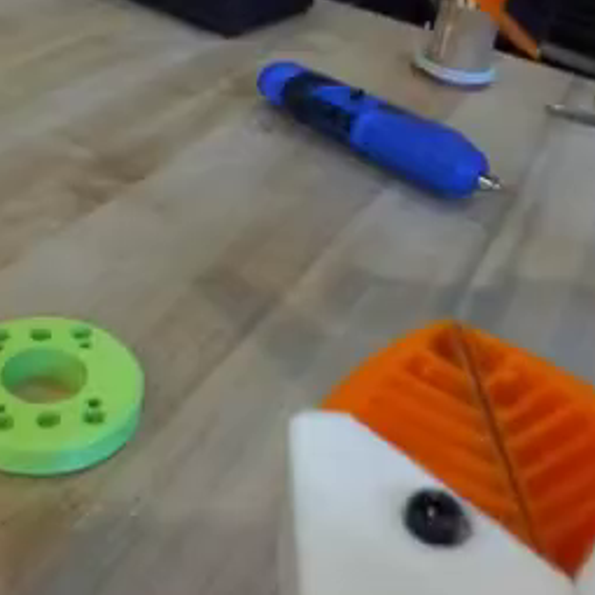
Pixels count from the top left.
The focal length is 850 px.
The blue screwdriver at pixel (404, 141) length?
20.8 cm

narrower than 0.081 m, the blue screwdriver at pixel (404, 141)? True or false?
true

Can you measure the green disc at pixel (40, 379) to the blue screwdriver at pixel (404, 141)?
33.6 cm

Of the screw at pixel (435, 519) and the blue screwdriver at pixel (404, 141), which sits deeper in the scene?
the blue screwdriver

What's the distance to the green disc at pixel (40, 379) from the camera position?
39.6 cm

